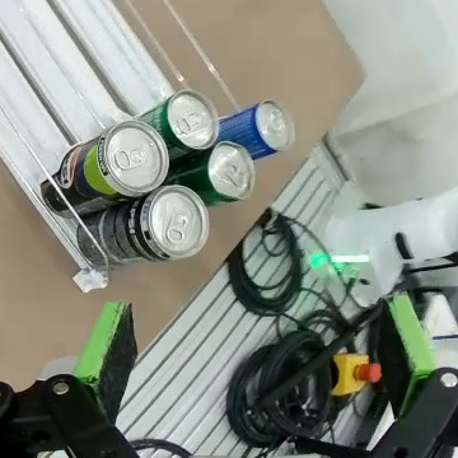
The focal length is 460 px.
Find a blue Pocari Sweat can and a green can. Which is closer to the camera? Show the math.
Blue Pocari Sweat can: pixel (262, 129), depth ≈ 42.0 cm
Green can: pixel (220, 173), depth ≈ 37.4 cm
Comparison: 37.4 < 42.0
Answer: green can
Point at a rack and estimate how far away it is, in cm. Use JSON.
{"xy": [45, 46], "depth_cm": 45.6}
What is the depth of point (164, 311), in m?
0.476
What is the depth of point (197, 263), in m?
0.515
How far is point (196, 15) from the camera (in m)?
0.609
